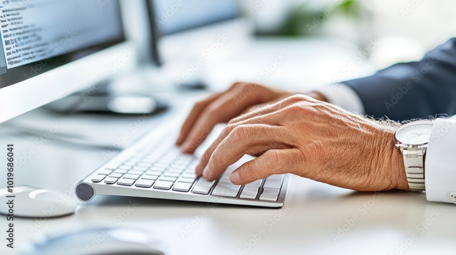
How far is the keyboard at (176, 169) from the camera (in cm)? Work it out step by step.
Edges: (74, 187), (287, 194)
True size: about 28.3 cm
Apparent size = sqrt((287 - 74)^2 + (194 - 187)^2) = 213 px
Focal length: about 380 px
Distance = focal length * true size / apparent size = 380 * 28.3 / 213 = 50.5 cm
